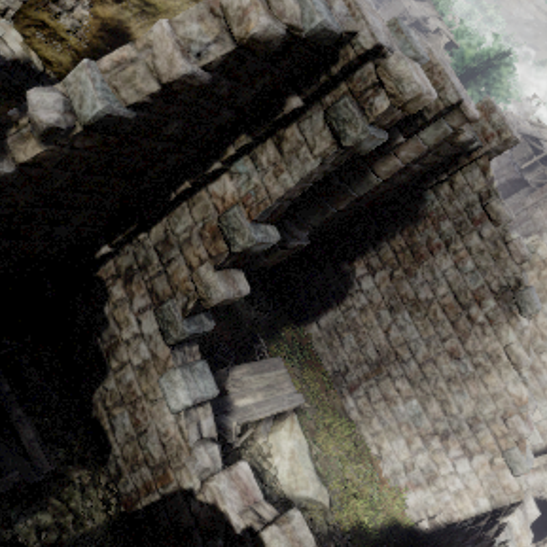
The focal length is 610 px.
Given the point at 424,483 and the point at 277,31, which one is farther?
the point at 424,483

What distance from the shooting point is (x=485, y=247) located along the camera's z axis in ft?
54.4

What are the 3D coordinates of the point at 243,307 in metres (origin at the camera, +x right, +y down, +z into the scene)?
(-0.85, 0.94, 17.70)

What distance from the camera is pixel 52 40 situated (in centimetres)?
1582

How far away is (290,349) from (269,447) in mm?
3769

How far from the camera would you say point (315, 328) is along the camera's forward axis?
19372 mm

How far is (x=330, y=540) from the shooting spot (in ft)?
49.0

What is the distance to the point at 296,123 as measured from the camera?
29.7 feet

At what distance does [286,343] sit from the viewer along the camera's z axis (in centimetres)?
1843

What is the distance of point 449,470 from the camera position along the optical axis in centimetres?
1745

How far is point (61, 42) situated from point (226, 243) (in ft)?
31.9

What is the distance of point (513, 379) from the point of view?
16.4 meters

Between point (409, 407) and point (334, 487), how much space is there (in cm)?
348

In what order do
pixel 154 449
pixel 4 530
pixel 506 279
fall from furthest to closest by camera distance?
1. pixel 506 279
2. pixel 154 449
3. pixel 4 530

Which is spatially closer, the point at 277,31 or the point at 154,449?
the point at 277,31

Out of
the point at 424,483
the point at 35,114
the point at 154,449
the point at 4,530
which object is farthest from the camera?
the point at 424,483

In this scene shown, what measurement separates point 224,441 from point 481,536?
23.1 ft

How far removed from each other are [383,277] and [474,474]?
5937mm

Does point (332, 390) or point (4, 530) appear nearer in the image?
point (4, 530)

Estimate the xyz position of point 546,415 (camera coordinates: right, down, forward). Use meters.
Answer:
(9.01, 4.61, 20.25)

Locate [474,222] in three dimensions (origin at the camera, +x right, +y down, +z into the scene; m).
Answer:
(5.61, -1.46, 16.69)

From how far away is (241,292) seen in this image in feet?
33.5

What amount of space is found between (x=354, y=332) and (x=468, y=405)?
150 inches
